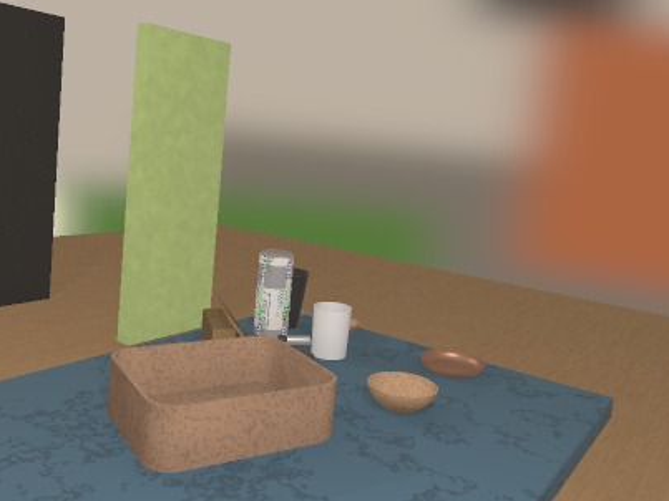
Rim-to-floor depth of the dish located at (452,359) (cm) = 1.2
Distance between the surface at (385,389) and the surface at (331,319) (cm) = 15.3
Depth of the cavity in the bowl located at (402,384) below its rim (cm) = 2.6
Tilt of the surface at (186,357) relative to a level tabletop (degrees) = 90
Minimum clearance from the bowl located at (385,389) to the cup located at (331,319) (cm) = 13.0
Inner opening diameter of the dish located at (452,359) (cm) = 8.8
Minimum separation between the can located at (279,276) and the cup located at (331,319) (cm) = 5.9
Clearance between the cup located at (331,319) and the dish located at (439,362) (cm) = 10.9
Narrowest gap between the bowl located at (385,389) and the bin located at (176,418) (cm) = 7.0
